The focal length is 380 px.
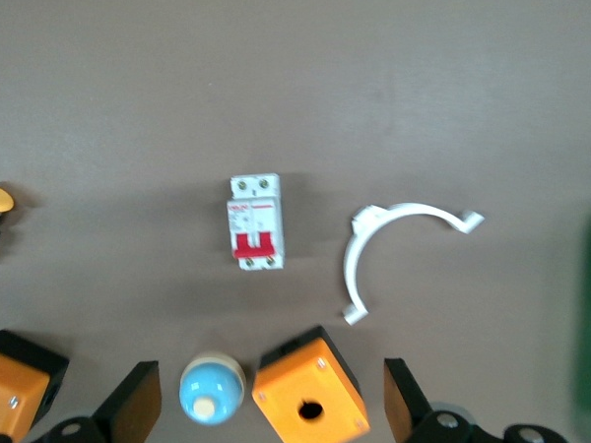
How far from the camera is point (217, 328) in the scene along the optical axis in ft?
1.232

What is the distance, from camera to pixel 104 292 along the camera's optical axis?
37.4 centimetres

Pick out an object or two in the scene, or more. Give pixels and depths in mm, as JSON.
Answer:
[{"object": "circuit breaker", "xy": [255, 221], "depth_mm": 293}]

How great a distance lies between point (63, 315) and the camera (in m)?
0.380

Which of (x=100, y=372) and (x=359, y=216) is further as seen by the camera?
(x=100, y=372)

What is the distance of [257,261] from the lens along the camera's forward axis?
320mm

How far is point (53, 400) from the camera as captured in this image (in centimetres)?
39.5

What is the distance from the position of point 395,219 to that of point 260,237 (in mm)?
133

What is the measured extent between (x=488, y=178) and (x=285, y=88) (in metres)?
0.199

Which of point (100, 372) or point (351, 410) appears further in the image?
point (100, 372)

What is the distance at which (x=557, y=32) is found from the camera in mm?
319

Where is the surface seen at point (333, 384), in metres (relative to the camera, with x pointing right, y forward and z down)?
(0.031, 0.311, 0.135)

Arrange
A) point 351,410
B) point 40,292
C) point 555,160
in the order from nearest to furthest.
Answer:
point 351,410, point 555,160, point 40,292

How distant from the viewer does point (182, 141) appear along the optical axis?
0.346 metres

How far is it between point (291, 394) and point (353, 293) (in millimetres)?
101

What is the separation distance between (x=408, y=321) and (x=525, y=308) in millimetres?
112

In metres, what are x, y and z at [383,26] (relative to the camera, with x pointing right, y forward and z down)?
(0.075, 0.323, -0.166)

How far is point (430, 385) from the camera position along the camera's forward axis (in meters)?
0.378
